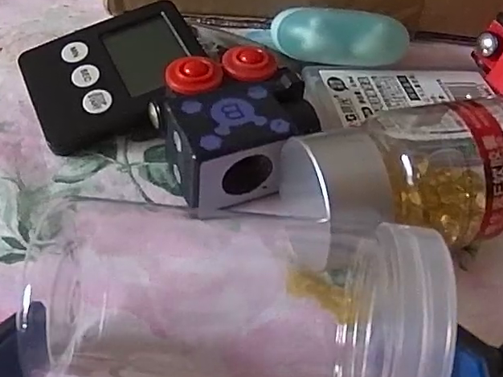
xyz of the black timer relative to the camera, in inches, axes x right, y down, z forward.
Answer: (-2.0, -1.3, 8.7)
